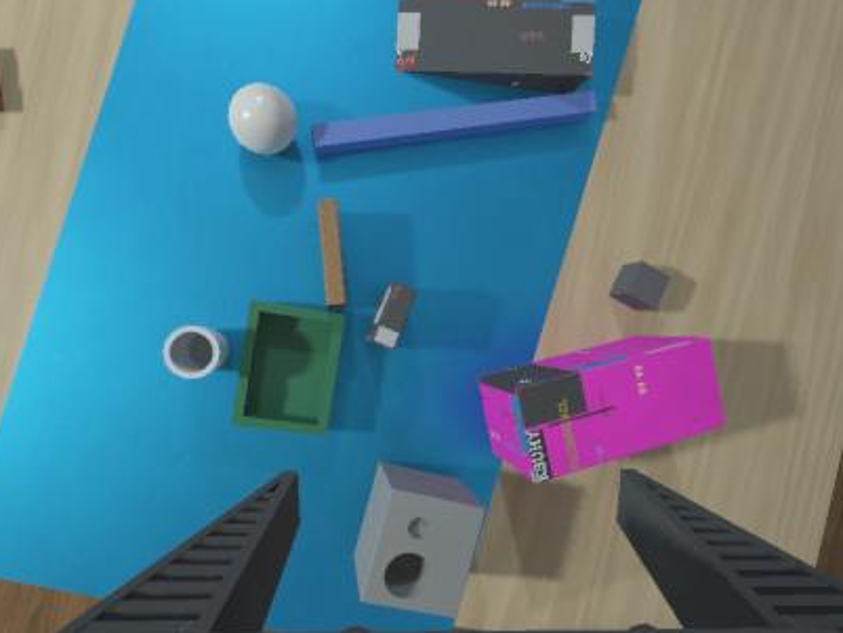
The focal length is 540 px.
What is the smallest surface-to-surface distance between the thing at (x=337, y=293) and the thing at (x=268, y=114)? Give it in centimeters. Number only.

4.3

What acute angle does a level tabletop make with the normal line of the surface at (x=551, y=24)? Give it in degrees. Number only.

76

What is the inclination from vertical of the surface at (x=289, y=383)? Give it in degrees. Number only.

90

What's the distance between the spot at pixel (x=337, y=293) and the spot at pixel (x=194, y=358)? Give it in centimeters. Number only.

10.8

